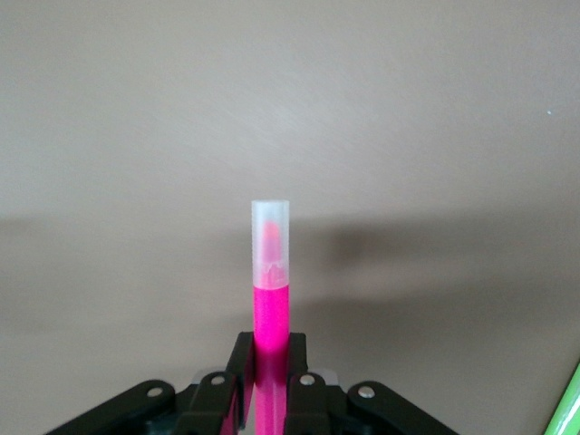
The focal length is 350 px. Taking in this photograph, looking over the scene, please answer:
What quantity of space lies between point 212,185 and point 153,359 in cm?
14.4

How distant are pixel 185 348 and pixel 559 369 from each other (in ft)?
0.900

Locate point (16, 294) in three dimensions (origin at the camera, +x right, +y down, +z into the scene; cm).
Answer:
(-21.7, 5.8, 27.4)

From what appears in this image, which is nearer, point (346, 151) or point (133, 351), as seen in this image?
point (346, 151)

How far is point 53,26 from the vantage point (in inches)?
9.68

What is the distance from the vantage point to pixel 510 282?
24.5cm

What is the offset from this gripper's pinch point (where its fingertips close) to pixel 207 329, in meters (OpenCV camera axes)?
(-0.055, 0.020, 0.101)

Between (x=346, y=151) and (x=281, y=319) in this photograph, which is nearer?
(x=281, y=319)

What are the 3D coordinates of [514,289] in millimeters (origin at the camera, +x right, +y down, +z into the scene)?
(156, 48, 245)

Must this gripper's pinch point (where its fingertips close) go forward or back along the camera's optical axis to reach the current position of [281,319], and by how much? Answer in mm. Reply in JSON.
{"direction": "back", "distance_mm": 23}

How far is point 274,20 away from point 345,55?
5.4cm

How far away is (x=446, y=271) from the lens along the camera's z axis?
0.810 feet

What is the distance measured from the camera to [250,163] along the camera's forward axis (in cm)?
24.8

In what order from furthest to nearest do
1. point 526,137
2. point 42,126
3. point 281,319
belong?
1. point 42,126
2. point 526,137
3. point 281,319

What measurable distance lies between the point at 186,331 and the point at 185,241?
0.070 metres

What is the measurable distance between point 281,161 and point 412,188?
93mm

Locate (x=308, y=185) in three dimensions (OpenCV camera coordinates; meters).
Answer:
(0.011, -0.025, 0.247)

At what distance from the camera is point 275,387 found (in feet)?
0.469

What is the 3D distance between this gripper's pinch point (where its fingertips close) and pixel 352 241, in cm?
11.1

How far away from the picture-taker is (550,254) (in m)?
0.240

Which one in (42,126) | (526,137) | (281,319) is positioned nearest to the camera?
(281,319)

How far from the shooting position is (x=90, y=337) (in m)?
0.274

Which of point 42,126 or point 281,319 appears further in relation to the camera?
point 42,126

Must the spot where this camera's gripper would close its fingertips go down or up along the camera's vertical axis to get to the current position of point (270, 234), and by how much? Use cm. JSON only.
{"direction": "up", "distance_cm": 5.7}

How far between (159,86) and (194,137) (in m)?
0.043

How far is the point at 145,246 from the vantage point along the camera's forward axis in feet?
0.856

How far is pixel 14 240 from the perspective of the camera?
268mm
